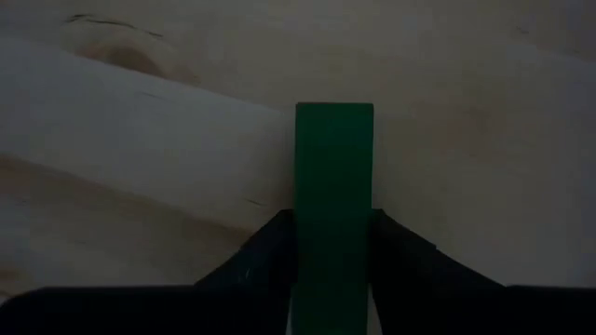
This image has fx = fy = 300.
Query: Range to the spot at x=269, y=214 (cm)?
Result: 9.9 centimeters.
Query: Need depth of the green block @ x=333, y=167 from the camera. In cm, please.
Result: 9.1 centimeters.
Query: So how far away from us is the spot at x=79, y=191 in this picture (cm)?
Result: 9.6 centimeters.
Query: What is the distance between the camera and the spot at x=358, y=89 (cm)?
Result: 9.8 centimeters.
